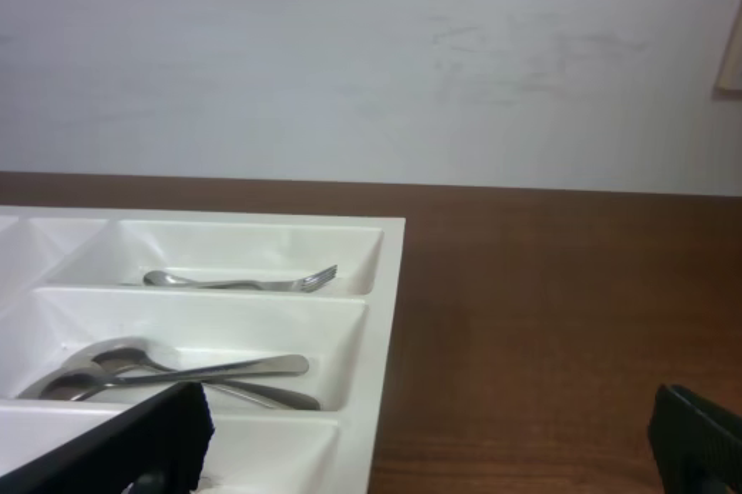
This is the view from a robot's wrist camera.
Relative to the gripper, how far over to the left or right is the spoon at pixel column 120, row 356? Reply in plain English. Seen from the wrist camera, the spoon at pixel column 120, row 356 is offset from the fingertips by 21.6 centimeters to the left.
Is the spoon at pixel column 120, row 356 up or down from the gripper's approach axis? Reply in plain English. To aim directly at the spoon at pixel column 120, row 356, the end effector must shift, in its own frame, down.
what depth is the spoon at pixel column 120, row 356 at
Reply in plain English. From the viewpoint of this photo, the spoon at pixel column 120, row 356 is 32.3 centimeters away.
